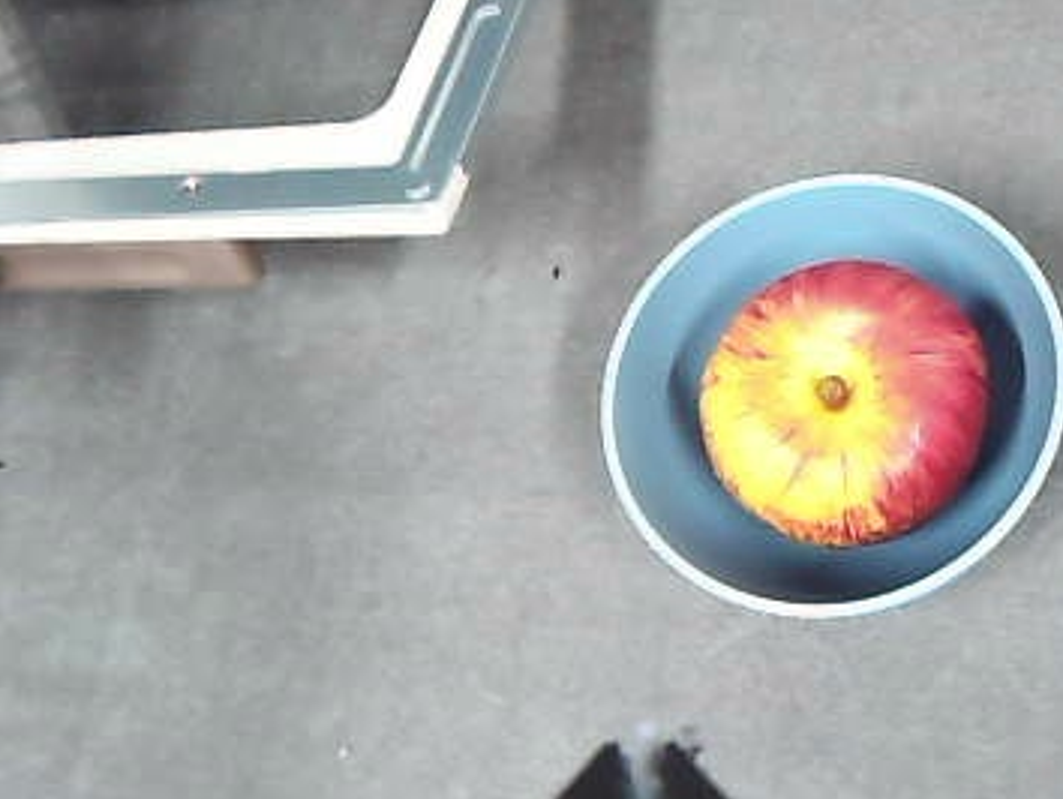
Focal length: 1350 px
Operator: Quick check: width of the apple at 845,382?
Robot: 7.2 centimetres.
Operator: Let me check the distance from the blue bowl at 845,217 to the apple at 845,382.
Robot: 6.1 centimetres.
